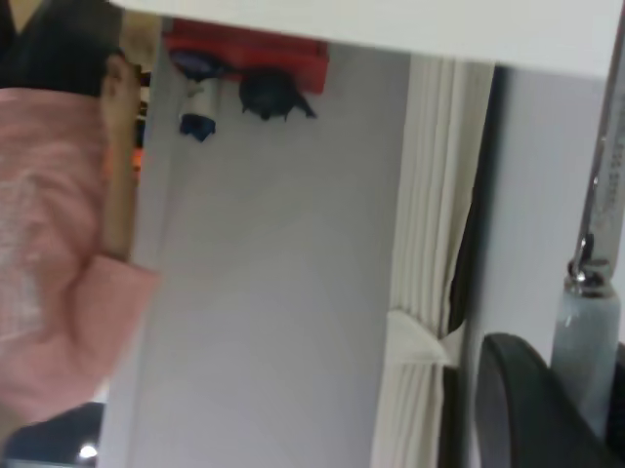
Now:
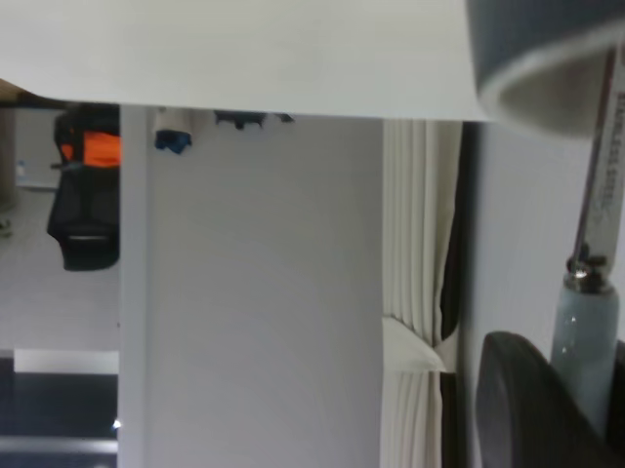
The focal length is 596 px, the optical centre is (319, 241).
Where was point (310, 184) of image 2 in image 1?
[326, 181]
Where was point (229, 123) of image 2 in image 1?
[255, 114]
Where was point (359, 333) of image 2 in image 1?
[362, 333]
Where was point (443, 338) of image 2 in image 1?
[450, 331]
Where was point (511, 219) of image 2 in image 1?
[528, 205]
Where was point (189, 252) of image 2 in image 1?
[202, 236]
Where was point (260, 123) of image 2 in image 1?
[285, 116]
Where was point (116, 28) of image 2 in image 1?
out of view
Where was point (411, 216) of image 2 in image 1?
[426, 209]
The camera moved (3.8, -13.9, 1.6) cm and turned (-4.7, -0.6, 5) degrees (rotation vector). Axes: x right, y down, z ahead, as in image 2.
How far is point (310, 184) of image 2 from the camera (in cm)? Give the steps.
Match in image 1: (326, 181)
Lens distortion: small
Corrected for the turn = (326, 181) rotated by (4.7, 0.6, -5) degrees = (325, 130)
Parallax in y = 130 - 184 = -54 px
Pixels from centre = 130 - 241 = -111 px
Depth = (focal length · move down - pixels from centre · move ahead) / parallax = (596 · (-13.9) - (-111) · 1.6) / (-54) = (-8284.4 - (-177.6)) / (-54) = -8106.8 / (-54) = 150.1 cm
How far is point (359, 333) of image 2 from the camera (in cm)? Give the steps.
Match in image 1: (362, 333)
Lens distortion: small
Corrected for the turn = (362, 333) rotated by (4.7, 0.6, -5) degrees = (374, 279)
Parallax in y = 279 - 333 = -54 px
Pixels from centre = 279 - 241 = 38 px
Depth = (focal length · move down - pixels from centre · move ahead) / parallax = (596 · (-13.9) - 38 · 1.6) / (-54) = (-8284.4 - 60.8) / (-54) = -8345.2 / (-54) = 154.5 cm
